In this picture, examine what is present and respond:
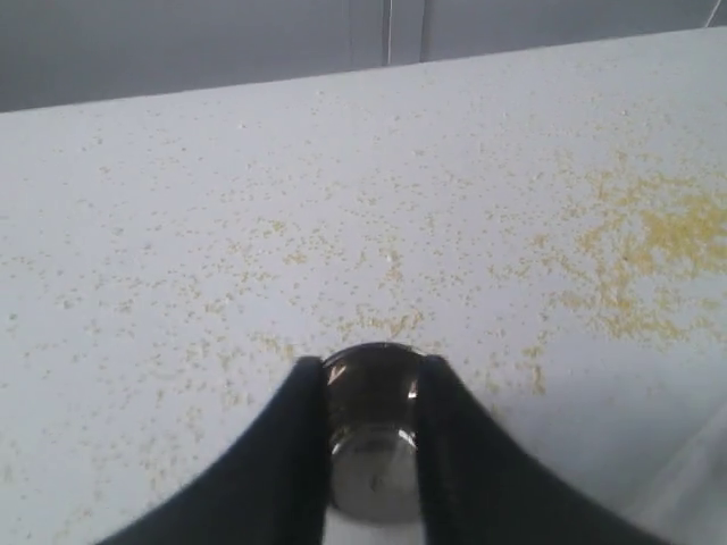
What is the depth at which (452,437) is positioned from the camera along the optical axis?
9.7cm

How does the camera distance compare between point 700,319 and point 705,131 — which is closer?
point 700,319

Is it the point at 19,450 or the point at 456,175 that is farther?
the point at 456,175

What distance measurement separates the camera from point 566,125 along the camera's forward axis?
1.398ft

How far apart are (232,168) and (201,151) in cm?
3.0

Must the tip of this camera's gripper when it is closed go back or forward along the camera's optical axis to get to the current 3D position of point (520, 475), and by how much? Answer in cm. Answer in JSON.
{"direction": "back", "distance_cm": 4.2}

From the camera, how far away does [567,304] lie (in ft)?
1.06

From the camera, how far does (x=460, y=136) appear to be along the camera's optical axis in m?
0.42

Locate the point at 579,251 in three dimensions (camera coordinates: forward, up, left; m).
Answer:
(0.349, -0.002, -0.135)

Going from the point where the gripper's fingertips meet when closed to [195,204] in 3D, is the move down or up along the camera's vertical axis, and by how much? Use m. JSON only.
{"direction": "up", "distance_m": 0.060}

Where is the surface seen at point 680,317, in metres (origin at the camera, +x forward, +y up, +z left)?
(0.319, -0.040, -0.180)

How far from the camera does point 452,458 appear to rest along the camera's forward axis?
0.308 ft

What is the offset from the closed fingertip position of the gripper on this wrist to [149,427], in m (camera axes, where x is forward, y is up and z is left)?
(0.159, -0.057, 0.107)

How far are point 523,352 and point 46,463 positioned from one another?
9.62 inches

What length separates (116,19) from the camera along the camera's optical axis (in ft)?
2.56

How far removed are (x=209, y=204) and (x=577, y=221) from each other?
0.790 ft

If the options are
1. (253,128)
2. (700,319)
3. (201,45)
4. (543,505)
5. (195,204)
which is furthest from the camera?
(201,45)

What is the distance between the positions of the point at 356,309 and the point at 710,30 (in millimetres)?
432

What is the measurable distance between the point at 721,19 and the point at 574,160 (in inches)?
35.15

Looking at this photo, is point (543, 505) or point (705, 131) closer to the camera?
point (543, 505)

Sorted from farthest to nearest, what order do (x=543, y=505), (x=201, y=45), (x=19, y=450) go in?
(x=201, y=45), (x=19, y=450), (x=543, y=505)

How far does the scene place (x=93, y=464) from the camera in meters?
0.27

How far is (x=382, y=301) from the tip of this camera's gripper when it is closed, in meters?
0.21

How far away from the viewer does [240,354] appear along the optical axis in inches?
11.90

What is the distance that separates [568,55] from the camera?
48.5 cm

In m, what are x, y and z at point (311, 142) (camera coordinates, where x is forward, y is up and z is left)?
(0.409, 0.077, 0.037)

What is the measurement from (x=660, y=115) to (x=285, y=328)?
33.1 cm
